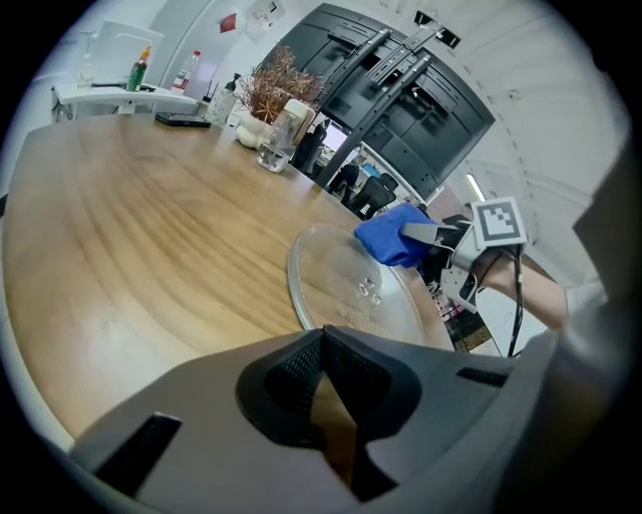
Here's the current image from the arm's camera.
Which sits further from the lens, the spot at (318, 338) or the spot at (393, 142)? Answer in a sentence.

That would be the spot at (393, 142).

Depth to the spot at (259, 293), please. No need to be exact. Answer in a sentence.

The spot at (259, 293) sits about 11 cm away.

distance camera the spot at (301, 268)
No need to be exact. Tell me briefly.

Around 16 cm.

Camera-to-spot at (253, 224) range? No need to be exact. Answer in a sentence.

I'd say 16 cm.

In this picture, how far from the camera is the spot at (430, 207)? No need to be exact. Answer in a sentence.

It's 296 cm away.

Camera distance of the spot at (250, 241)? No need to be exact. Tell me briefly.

Estimated at 14 cm.

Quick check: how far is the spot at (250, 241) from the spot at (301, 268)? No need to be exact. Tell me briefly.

Roughly 6 cm in a straight line.

